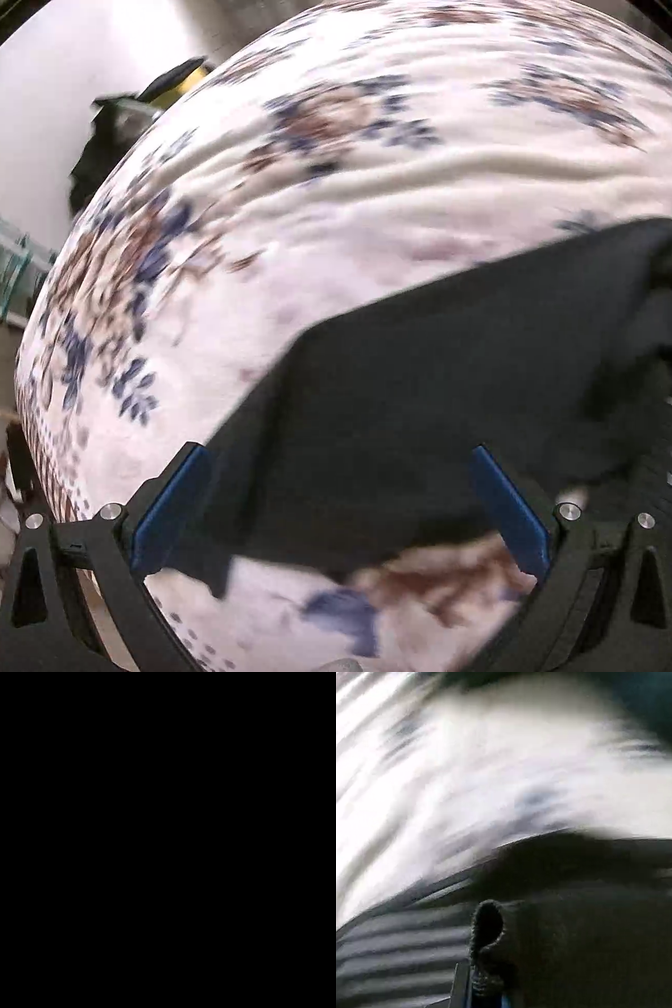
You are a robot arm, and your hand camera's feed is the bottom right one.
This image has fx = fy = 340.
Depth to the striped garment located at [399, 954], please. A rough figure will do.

I'd say 16 cm.

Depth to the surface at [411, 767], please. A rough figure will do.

I'd say 24 cm.

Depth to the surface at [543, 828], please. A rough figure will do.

I'd say 20 cm.

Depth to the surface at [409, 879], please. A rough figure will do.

I'd say 19 cm.

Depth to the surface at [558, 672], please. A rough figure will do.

I'd say 28 cm.

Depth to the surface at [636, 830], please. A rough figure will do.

I'd say 20 cm.

